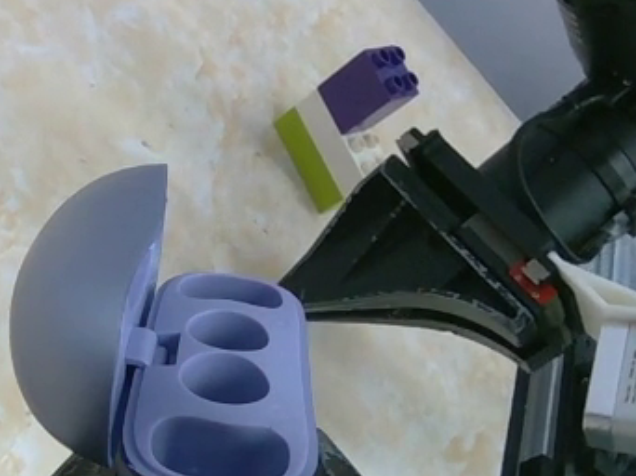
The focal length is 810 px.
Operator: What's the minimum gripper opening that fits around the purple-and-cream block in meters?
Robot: 0.047m
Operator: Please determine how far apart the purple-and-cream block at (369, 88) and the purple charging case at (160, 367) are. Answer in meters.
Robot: 0.367m
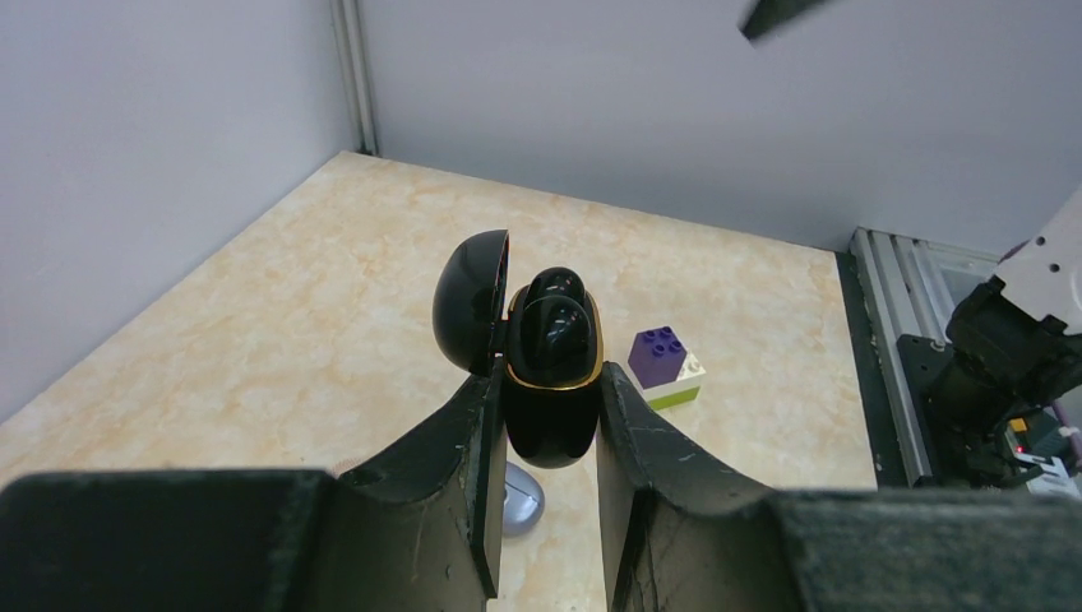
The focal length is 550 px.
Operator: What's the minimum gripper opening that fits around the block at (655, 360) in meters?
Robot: 0.049m
